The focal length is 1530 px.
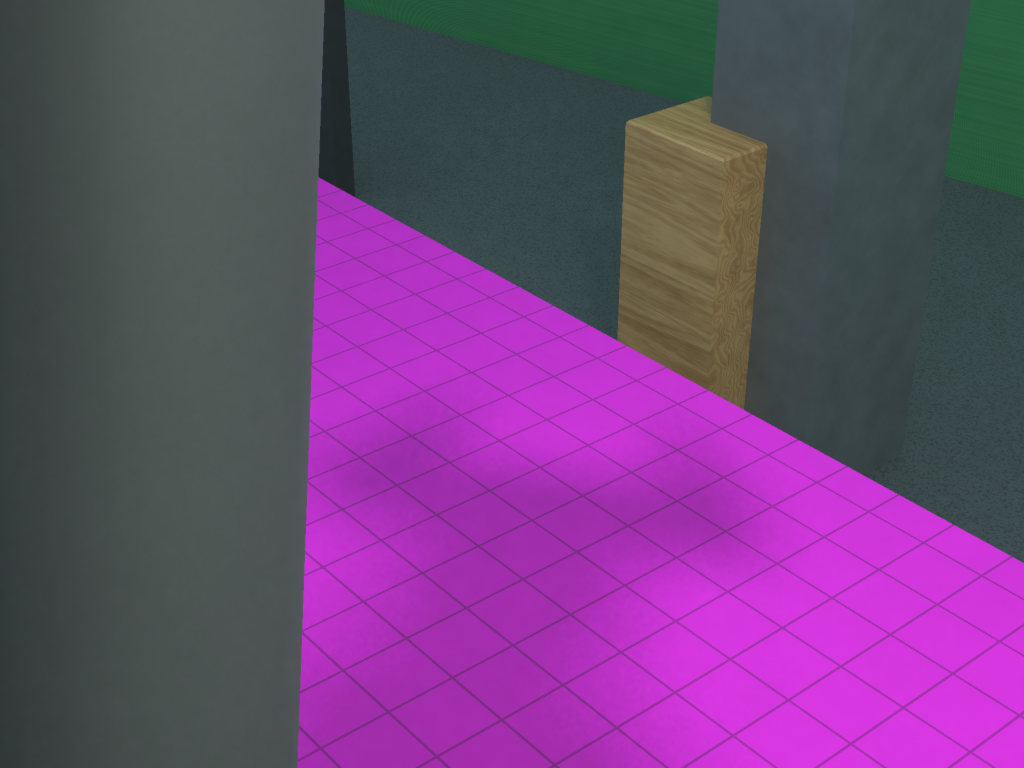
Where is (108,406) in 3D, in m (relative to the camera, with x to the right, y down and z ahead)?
(-0.057, 0.003, 0.216)

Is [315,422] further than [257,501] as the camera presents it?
Yes

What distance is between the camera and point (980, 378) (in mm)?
2762

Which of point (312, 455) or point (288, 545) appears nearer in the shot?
point (288, 545)

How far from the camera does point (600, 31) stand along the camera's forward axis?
4.10 metres

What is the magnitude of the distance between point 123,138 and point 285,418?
53mm

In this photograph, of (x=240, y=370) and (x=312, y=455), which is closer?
(x=240, y=370)

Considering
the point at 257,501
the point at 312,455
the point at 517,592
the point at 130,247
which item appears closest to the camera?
the point at 130,247

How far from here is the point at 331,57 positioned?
3.23m

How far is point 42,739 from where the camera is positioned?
0.23 metres

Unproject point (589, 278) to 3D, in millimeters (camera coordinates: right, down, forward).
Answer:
(158, -215, 3112)

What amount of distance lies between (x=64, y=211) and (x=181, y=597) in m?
0.06

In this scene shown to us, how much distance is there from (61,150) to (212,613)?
0.07m

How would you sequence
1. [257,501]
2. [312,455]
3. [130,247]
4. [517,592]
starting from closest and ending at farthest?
[130,247] → [257,501] → [517,592] → [312,455]

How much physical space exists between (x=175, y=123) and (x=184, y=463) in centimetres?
5.0

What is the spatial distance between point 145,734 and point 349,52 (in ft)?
13.98

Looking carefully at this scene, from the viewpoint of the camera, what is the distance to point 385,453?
0.84m

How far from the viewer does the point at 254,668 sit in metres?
0.24

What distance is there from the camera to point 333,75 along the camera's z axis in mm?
3252

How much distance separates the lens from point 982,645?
0.70 metres

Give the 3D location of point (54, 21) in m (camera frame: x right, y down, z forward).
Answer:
(-0.059, -0.047, 0.198)

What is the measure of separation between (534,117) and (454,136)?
0.788 feet

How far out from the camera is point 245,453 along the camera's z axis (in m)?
0.23
